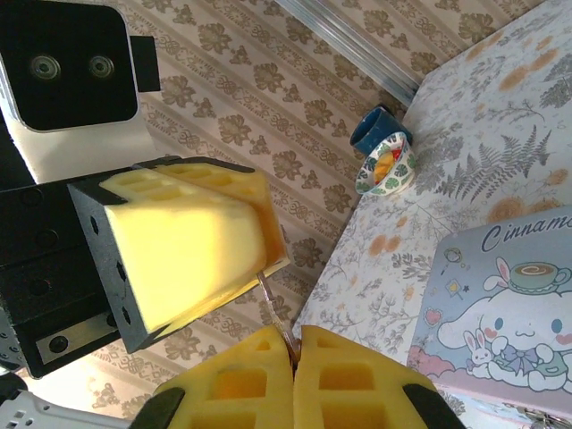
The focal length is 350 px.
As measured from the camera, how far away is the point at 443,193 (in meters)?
0.481

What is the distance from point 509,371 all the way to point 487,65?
0.533m

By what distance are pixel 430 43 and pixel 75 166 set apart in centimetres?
76.2

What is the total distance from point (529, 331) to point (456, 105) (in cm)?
47.8

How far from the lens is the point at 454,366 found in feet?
0.768

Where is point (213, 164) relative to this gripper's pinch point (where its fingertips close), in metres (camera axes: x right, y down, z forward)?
(-0.029, -0.054, 0.037)

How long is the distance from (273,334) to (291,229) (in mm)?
672

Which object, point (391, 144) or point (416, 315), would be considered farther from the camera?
point (391, 144)

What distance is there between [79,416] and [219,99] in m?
0.578

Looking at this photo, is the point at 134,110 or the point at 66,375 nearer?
the point at 134,110

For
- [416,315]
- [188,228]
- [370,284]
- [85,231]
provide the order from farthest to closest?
1. [370,284]
2. [416,315]
3. [85,231]
4. [188,228]

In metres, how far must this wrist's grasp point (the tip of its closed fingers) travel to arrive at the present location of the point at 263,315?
0.661

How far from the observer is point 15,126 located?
0.414 ft

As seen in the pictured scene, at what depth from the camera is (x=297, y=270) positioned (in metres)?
0.758

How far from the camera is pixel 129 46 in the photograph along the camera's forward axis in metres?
0.132

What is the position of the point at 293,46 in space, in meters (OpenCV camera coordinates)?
(0.011, -0.372, 0.773)

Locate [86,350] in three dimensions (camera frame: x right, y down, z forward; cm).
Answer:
(-7.8, 5.2, 13.2)

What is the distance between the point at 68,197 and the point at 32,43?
2.02 inches

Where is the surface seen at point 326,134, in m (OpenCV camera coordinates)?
(0.086, -0.180, 0.790)

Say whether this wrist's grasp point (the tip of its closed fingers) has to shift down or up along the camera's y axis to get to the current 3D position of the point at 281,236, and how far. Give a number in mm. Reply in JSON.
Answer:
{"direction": "up", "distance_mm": 30}

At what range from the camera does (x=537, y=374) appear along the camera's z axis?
7.40 inches

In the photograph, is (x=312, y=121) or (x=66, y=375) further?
(x=312, y=121)

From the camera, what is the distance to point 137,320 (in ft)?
0.310

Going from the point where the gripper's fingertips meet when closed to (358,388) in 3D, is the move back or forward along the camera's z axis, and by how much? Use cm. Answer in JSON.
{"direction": "back", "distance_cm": 2.0}

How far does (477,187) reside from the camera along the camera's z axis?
1.406ft

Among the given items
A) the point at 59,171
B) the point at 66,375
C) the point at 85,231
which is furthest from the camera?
the point at 66,375

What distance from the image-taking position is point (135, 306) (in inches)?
3.58
